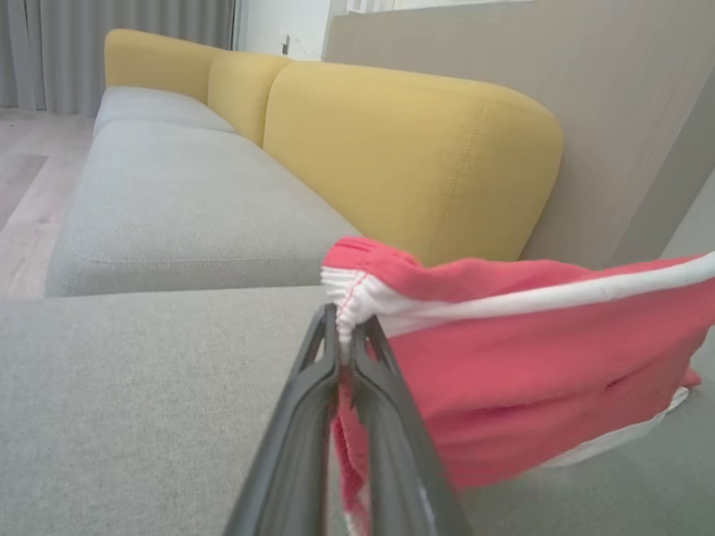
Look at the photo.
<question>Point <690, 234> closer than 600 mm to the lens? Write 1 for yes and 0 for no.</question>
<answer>0</answer>
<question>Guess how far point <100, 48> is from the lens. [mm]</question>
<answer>about 2694 mm</answer>
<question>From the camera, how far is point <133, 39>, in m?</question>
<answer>about 2.212 m</answer>
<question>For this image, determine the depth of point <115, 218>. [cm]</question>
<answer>about 55.9 cm</answer>
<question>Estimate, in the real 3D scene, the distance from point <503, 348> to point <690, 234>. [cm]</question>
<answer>about 97.2 cm</answer>
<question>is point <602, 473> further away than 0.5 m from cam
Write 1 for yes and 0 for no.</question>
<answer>0</answer>
